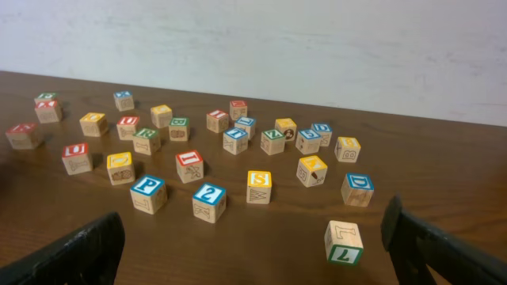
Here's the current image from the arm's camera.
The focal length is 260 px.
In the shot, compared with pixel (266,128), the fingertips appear lower.
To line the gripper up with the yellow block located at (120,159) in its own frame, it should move 6.9 inches to the left and 3.6 inches down.
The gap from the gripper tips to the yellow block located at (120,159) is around 11.8 inches.
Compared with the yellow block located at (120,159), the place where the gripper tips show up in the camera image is lower.
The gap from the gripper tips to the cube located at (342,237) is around 7.8 inches.
